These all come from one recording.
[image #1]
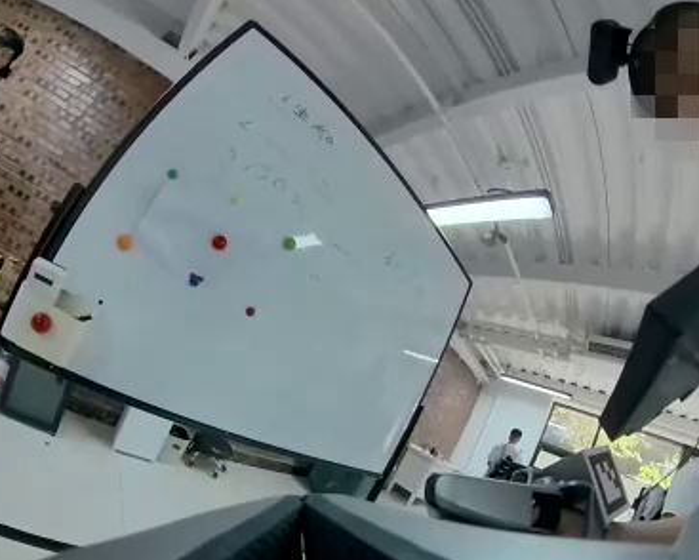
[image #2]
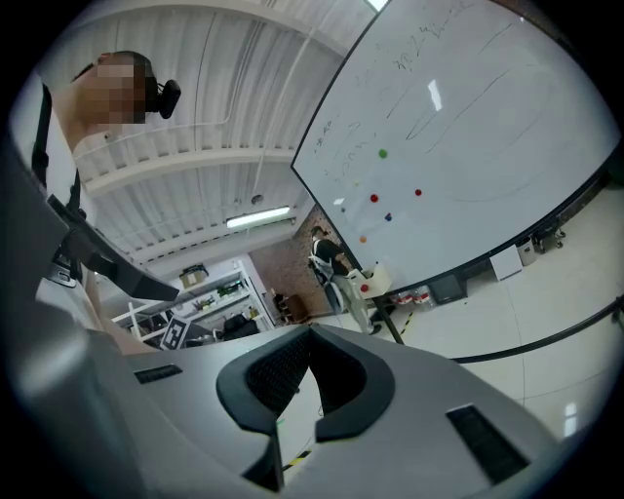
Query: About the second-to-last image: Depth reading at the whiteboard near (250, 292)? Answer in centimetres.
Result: ~61.5 cm
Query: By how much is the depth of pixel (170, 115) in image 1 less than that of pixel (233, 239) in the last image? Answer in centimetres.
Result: 242.6 cm
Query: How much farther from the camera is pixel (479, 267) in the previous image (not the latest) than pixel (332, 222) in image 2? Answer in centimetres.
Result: 230.8 cm
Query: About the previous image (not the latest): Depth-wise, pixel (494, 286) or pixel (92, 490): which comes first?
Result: pixel (92, 490)
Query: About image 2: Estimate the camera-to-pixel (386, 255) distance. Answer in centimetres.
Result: ~57.6 cm
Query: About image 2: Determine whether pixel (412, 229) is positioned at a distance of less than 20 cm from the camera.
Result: no
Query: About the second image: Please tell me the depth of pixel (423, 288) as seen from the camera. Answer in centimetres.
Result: ~148.5 cm
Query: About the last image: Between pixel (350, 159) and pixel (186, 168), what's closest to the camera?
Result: pixel (350, 159)
